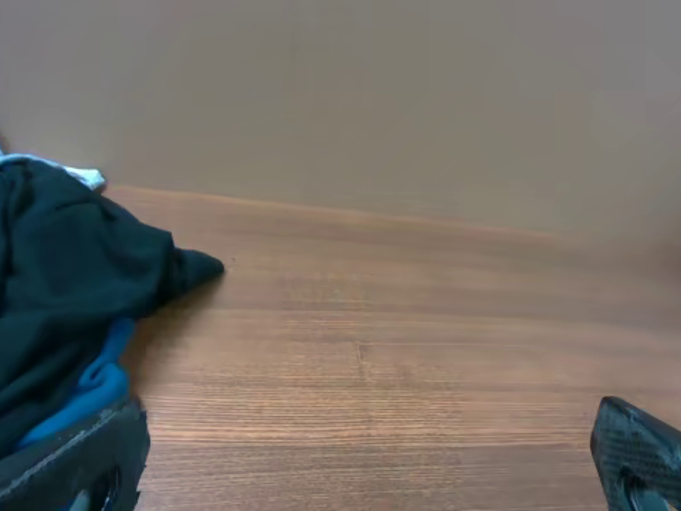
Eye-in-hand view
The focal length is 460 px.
lens-to-point x=382, y=437 distance ... 30.9 centimeters
lens-to-crumpled black garment at pixel x=17, y=284 distance ... 28.8 centimeters
farther from camera (point x=209, y=327 vs point x=183, y=376) ... point x=209, y=327
camera depth of point x=650, y=146 ... 61.6 centimeters
